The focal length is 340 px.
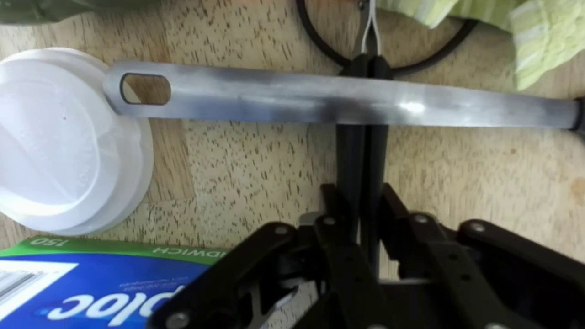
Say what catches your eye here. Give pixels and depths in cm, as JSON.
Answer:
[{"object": "white plastic lid", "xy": [50, 137], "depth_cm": 14.8}]

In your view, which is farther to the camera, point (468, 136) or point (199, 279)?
point (468, 136)

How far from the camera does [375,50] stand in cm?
14.4

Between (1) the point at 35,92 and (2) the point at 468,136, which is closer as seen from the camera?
(1) the point at 35,92

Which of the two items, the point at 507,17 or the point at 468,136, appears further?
the point at 468,136

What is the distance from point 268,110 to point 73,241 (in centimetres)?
13.5

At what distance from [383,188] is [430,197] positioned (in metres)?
0.032

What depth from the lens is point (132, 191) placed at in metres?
0.164

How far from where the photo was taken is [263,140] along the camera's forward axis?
17.0 centimetres

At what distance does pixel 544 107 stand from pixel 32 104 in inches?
8.95

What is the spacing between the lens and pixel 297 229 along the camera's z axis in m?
0.128

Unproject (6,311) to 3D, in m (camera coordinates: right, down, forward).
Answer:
(-0.110, 0.055, 0.128)

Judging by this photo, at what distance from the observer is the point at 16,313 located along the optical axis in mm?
127

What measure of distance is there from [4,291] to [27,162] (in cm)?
5.5

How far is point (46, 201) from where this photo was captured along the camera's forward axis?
6.07 inches

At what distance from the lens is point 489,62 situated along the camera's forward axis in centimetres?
16.1

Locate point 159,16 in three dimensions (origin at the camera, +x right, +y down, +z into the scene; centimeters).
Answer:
(-6.6, -7.3, 16.3)

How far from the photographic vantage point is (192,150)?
0.172m
